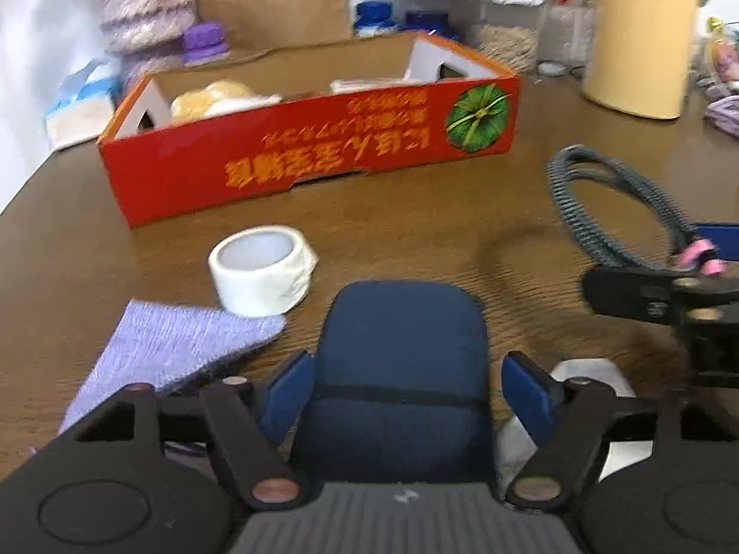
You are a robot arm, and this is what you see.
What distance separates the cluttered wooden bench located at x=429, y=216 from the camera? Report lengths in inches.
The camera depth at the cluttered wooden bench is 11.6 in.
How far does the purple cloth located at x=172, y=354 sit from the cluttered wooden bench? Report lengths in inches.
The direct distance between the cluttered wooden bench and the purple cloth works out to 7.1 in.
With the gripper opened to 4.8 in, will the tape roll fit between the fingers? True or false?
true
